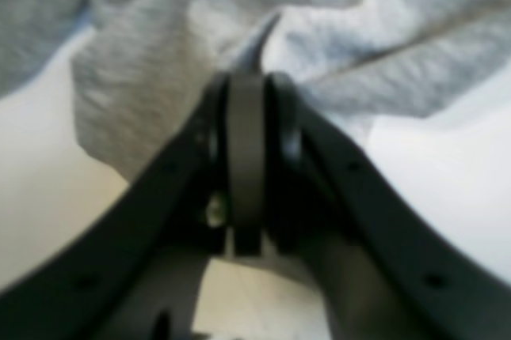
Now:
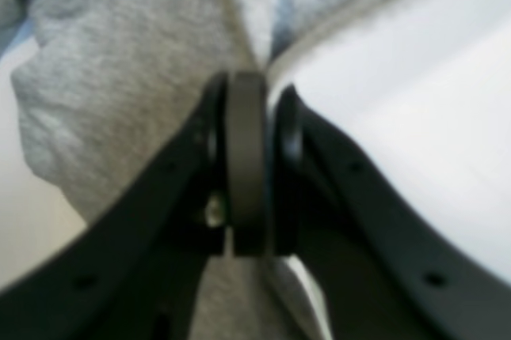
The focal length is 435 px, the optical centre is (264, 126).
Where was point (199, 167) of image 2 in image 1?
on the gripper
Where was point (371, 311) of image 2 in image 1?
on the gripper
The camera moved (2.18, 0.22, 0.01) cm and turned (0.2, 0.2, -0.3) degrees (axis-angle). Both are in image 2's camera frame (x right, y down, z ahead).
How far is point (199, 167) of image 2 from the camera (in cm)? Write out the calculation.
Same point in image 1: it moves with the camera, so can't triangulate
Depth by eye ≈ 8.7 cm
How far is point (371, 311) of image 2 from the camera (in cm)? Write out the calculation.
Same point in image 1: it moves with the camera, so can't triangulate
Depth by eye ≈ 6.7 cm
